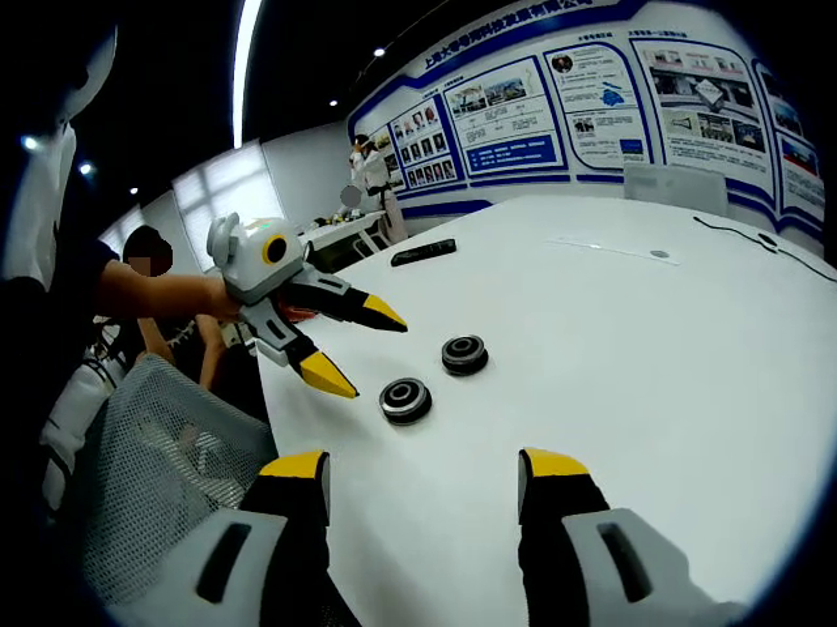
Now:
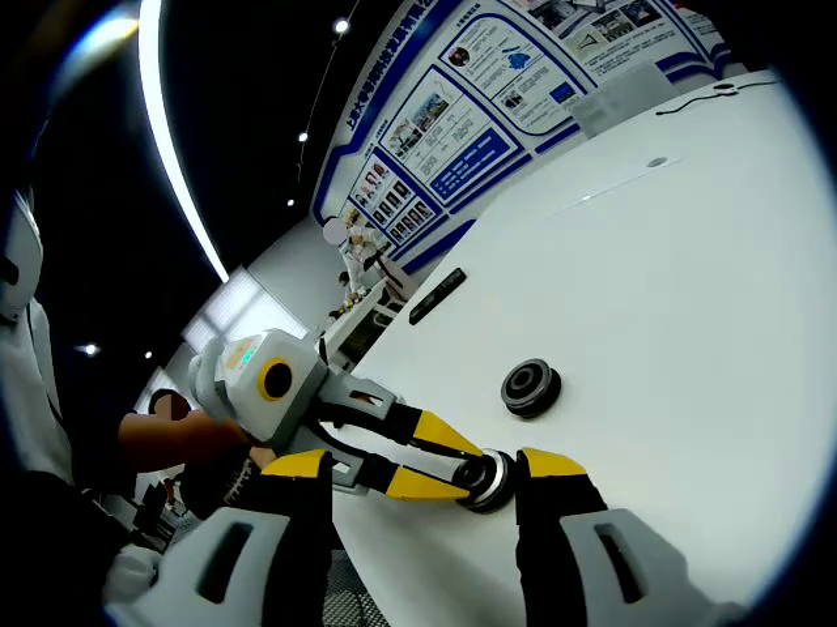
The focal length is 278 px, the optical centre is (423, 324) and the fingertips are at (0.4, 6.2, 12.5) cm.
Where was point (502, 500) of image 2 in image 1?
[411, 418]
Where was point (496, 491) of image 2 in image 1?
[409, 410]
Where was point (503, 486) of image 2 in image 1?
[416, 409]
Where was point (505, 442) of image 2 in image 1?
[430, 381]
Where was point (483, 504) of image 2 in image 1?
[395, 415]
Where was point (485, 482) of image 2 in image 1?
[405, 400]
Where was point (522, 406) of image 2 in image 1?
[453, 363]
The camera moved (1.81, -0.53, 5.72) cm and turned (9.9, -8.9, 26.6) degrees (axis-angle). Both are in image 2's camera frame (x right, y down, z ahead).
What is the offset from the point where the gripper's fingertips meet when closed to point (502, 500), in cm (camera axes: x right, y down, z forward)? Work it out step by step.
Match in image 1: (411, 418)
Lens distortion: too large to triangulate
Estimated depth ≈ 13.4 cm
Right of the camera ≈ 4.6 cm
Down from the camera ≈ 10.3 cm
Offset = (right, down, depth) - fingertips = (4.6, 10.3, 13.4) - (0.4, 6.2, 12.5) = (4.2, 4.1, 0.9) cm
Is that point where the fingertips would close? no
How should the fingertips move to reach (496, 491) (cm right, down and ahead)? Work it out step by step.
Match in image 1: (409, 410)
Lens distortion: too large to triangulate
Estimated depth ≈ 13.4 cm
Right of the camera ≈ 4.1 cm
Down from the camera ≈ 9.6 cm
Offset = (right, down, depth) - fingertips = (4.1, 9.6, 13.4) - (0.4, 6.2, 12.5) = (3.7, 3.4, 0.9) cm
Is that point where the fingertips would close? no
